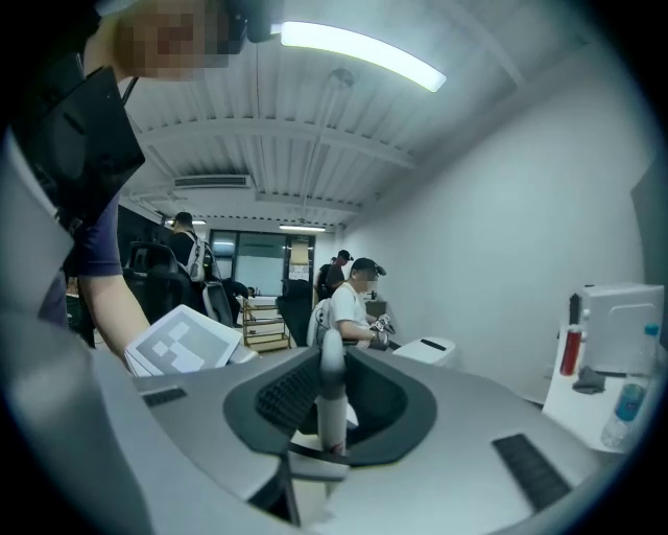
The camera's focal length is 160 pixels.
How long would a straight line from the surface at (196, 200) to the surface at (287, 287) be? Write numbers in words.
Three hundred eighty-nine centimetres

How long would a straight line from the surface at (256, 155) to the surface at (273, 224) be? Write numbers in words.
Two hundred seventy-seven centimetres

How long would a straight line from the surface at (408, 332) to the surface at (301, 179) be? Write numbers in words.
Three hundred nineteen centimetres

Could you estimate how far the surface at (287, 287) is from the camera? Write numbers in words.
One hundred twenty-six centimetres

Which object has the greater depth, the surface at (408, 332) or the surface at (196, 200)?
The surface at (196, 200)

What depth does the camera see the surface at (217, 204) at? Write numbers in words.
Three hundred forty centimetres

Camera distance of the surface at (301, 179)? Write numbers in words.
Two hundred seventy-seven centimetres

